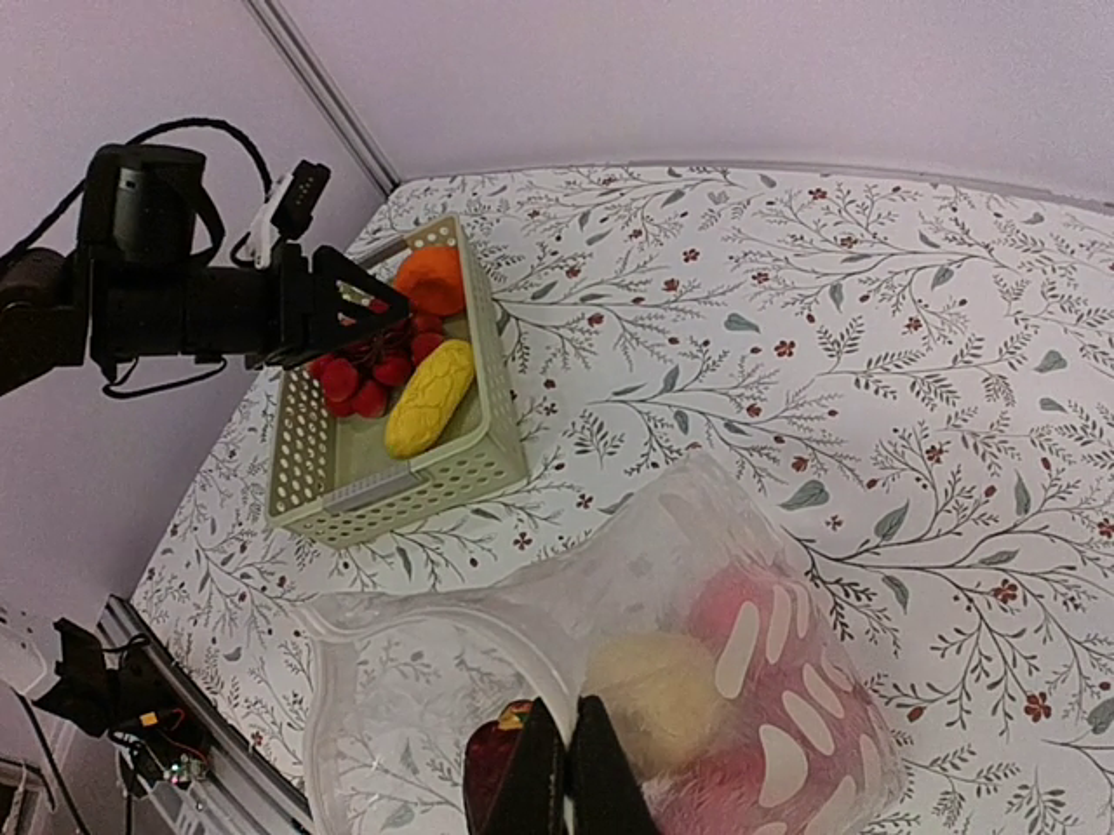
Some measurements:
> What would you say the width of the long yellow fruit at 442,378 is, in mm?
44 mm.
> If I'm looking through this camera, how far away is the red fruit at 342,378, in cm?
52.0 cm.
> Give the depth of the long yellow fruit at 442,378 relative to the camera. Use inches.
19.2 in.
